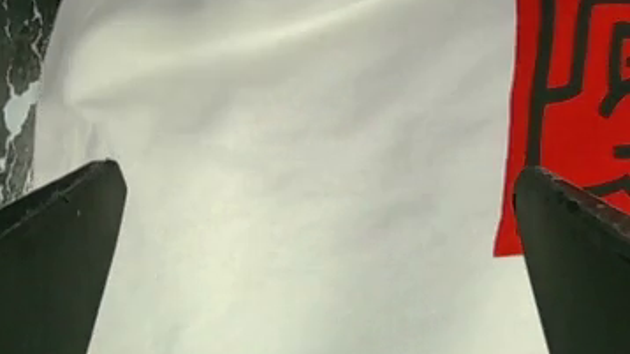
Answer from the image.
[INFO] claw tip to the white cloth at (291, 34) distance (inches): 7.0
